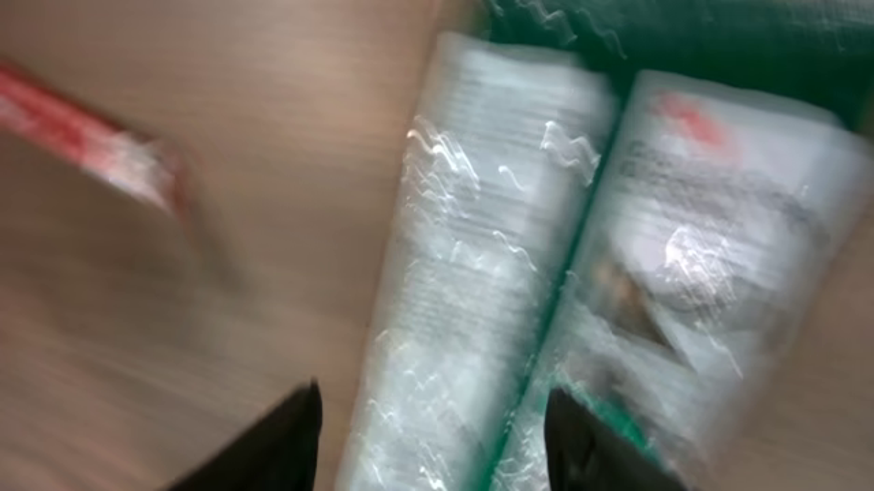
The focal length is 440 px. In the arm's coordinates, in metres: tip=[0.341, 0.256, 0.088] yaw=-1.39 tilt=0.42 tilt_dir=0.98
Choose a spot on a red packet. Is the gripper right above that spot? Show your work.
Red packet: at (126, 158)
Going straight down, the gripper lands at: (503, 297)
Offset right in the image ≈ -0.205 m
Offset up in the image ≈ 0.059 m
Image right, in the arm's axes = (cos(yaw), sin(yaw)) = (cos(-1.39), sin(-1.39)) = (0.180, -0.984)
Image up, in the arm's axes = (-sin(yaw), cos(yaw)) = (0.984, 0.180)
Move = offset right · image right + offset up · image up = -0.205 · (0.180, -0.984) + 0.059 · (0.984, 0.180) = (0.021, 0.212) m
Goal = tip + move = (0.341, 0.256) + (0.021, 0.212) = (0.362, 0.468) m
Distance to move = √(0.021² + 0.212²) = 0.213 m
Lined up (within 0.02 m)? 0.213 ≥ 0.02, so no
